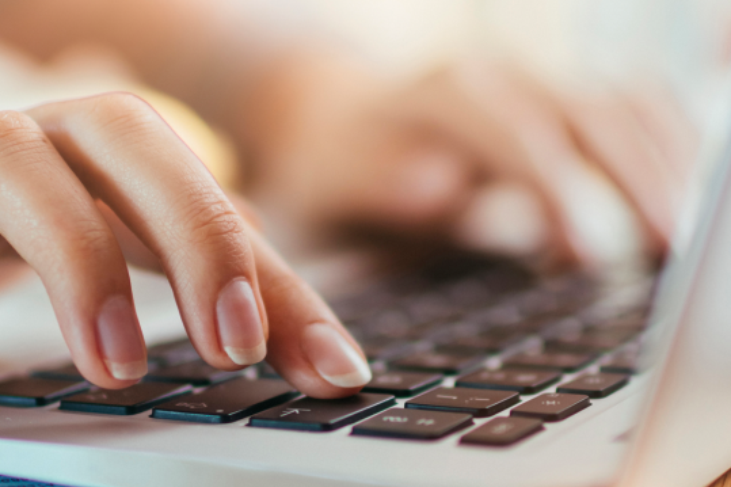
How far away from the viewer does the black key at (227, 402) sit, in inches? 7.0 inches
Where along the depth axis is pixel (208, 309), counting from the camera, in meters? 0.175 meters
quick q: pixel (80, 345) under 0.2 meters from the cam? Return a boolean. True
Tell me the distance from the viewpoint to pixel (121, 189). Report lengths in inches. 7.4 inches
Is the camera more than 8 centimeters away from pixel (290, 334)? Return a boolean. True
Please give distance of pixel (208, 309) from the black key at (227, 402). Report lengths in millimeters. 14 millimeters
